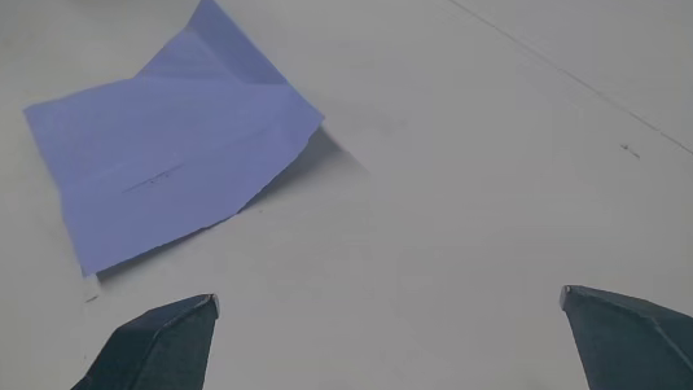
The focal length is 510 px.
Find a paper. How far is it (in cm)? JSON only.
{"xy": [158, 154], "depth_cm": 24.4}
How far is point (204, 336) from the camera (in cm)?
9.4
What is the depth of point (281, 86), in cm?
26.7
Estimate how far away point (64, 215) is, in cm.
22.3
